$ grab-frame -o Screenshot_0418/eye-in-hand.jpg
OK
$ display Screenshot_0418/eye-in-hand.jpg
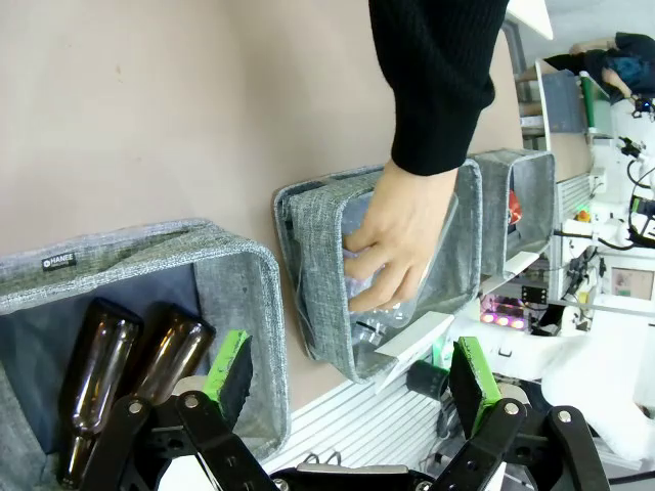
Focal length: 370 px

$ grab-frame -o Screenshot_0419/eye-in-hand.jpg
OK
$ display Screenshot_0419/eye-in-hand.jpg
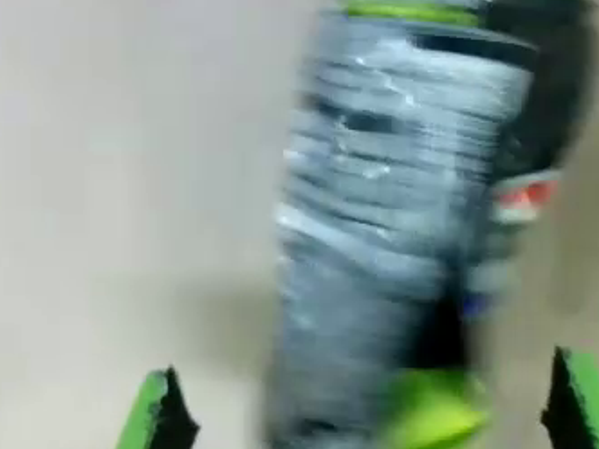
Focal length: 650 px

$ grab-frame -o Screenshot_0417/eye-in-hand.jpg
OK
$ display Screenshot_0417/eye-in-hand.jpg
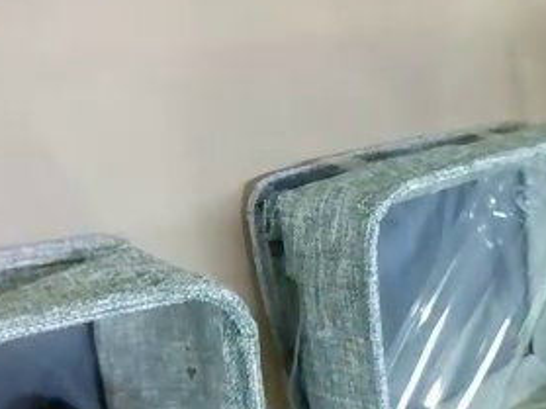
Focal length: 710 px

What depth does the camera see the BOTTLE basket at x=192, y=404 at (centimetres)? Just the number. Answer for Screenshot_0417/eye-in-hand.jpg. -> 31.6
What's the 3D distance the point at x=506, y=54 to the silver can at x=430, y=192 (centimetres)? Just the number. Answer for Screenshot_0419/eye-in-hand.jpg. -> 2.7
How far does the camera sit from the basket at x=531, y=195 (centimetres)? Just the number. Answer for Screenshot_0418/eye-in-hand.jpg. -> 78.5
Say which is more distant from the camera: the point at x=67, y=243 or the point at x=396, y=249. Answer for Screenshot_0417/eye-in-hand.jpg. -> point at x=396, y=249
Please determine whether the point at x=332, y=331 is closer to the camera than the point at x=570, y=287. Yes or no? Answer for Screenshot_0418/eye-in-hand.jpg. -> yes
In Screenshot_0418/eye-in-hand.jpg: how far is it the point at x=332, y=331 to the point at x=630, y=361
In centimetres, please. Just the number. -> 169.5
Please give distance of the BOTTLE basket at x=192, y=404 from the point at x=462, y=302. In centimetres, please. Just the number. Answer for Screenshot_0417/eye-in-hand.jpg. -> 26.3
